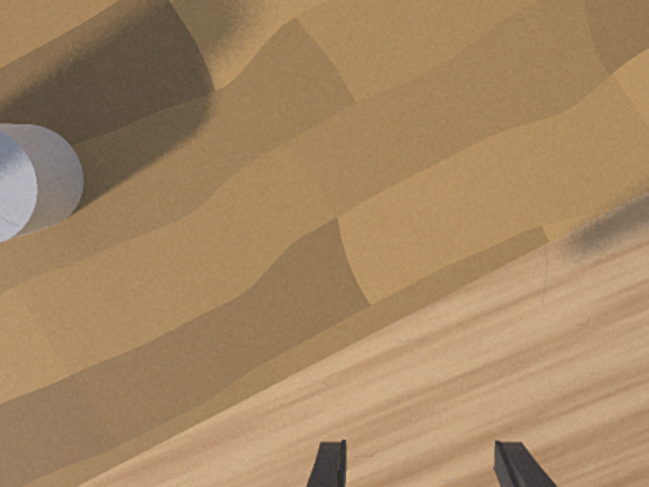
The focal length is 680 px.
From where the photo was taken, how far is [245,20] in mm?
152

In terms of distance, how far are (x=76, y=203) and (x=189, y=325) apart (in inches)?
1.50

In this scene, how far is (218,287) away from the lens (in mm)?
162

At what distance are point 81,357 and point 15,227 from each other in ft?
0.137

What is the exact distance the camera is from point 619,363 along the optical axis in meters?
0.162

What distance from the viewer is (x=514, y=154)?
0.154 m

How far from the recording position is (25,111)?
157 millimetres

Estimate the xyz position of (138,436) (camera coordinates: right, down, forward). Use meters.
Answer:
(-0.045, 0.047, 0.169)

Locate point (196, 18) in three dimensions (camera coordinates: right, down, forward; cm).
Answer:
(-2.8, -5.0, 15.3)

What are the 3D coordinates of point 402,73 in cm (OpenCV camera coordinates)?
(1.8, -3.8, 15.3)

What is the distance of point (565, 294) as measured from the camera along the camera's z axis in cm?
16.0

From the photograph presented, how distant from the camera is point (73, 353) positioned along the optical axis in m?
0.166

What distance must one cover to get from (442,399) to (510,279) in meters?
0.034

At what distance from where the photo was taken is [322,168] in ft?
0.514

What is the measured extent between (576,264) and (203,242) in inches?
3.48

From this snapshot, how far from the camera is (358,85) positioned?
0.503ft
